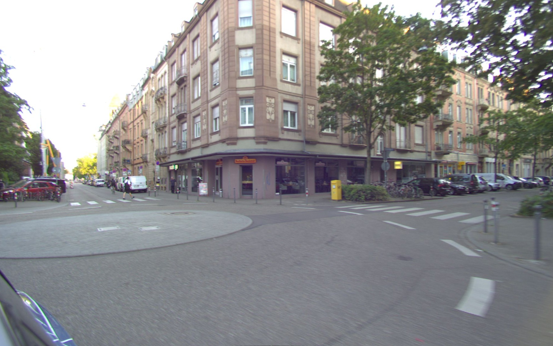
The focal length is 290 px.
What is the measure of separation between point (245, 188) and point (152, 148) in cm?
2093

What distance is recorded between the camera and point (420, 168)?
3323 centimetres

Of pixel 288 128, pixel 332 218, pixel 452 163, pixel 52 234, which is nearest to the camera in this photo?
pixel 52 234

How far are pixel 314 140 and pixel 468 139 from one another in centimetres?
2175

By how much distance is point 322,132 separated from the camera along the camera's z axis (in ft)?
70.8

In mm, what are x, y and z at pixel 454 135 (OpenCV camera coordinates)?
(23081, -4728, 37842)

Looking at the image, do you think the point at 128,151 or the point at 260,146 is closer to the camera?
the point at 260,146

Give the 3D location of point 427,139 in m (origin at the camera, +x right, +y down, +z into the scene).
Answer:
(17.32, -3.71, 33.48)

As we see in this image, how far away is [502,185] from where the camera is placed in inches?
1278

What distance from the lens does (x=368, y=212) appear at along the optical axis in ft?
41.1

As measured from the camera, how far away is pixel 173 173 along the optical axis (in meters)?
31.4

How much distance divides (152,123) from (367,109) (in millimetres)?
30052

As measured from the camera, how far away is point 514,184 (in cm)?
3183

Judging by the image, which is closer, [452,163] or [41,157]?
[452,163]

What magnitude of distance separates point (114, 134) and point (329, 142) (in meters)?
57.9

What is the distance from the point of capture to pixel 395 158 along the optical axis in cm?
2768

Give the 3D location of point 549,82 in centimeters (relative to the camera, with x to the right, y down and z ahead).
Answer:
(1090, -351, 1169)

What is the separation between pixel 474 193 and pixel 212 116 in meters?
24.2

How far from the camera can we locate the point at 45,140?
60.7m

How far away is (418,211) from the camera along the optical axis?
1310 centimetres

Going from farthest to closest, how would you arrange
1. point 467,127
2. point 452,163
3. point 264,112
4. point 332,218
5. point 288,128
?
point 467,127 > point 452,163 > point 288,128 > point 264,112 > point 332,218

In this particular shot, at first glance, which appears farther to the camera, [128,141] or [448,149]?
[128,141]

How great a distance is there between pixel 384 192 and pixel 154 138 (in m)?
31.0
